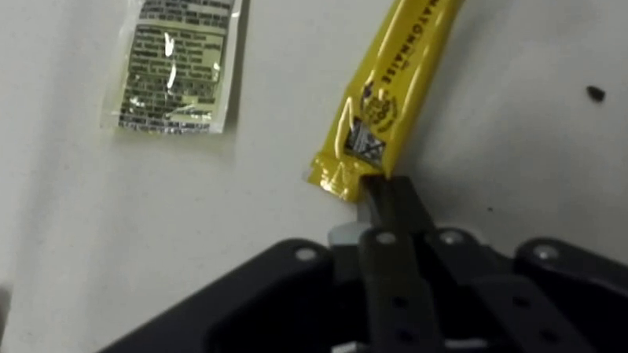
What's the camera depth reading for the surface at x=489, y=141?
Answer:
183 mm
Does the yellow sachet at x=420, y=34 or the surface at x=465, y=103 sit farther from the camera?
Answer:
The surface at x=465, y=103
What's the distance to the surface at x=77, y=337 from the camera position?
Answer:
161 mm
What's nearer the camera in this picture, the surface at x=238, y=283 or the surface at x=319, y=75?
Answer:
The surface at x=238, y=283
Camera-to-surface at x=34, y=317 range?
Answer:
161 mm
